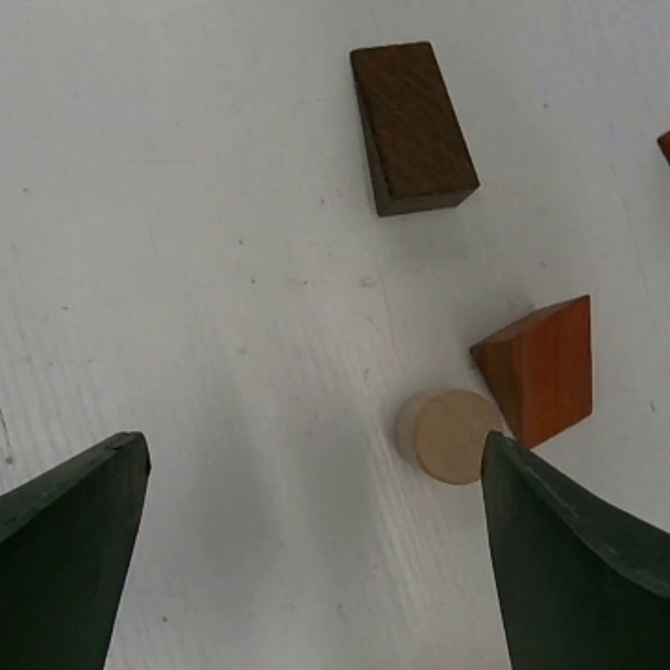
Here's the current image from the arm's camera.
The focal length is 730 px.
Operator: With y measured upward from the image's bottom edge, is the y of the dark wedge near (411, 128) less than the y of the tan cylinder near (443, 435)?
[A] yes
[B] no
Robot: [B]
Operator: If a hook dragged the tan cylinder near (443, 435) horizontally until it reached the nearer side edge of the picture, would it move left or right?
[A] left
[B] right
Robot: [B]
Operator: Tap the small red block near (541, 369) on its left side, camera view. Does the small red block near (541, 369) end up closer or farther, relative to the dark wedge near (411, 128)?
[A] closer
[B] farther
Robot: [B]
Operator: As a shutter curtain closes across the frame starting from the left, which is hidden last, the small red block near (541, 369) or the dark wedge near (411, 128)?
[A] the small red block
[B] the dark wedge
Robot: [A]
